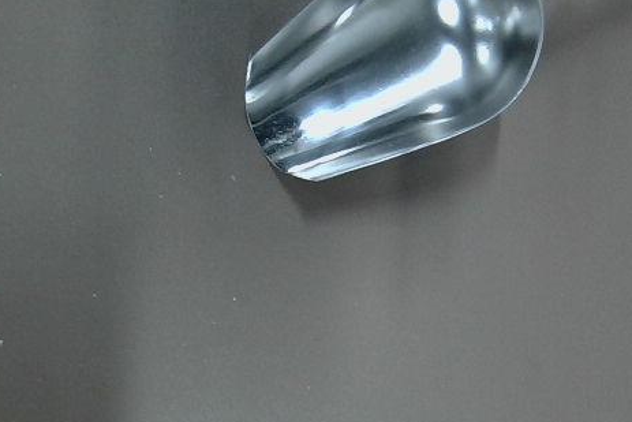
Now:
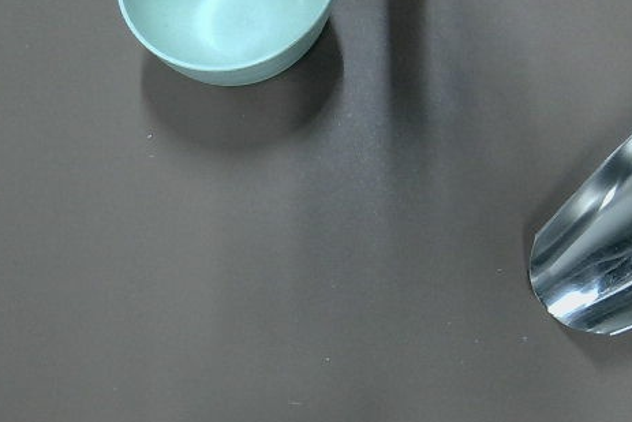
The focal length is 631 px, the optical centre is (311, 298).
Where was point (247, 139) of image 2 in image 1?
out of view
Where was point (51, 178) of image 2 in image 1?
out of view
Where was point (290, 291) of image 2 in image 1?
out of view
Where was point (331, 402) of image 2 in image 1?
out of view
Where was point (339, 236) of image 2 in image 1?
[27, 22]
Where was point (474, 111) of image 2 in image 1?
out of view
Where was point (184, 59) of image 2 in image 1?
out of view
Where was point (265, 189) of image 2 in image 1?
out of view
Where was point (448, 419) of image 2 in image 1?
[137, 258]
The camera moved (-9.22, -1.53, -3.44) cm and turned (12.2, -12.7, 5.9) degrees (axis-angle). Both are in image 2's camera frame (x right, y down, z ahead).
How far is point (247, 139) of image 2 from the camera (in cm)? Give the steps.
Match in image 1: out of view, so can't triangulate
Depth ~ 40.8 cm
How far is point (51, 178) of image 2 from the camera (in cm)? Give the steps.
Match in image 1: out of view, so can't triangulate
Depth ~ 42.0 cm
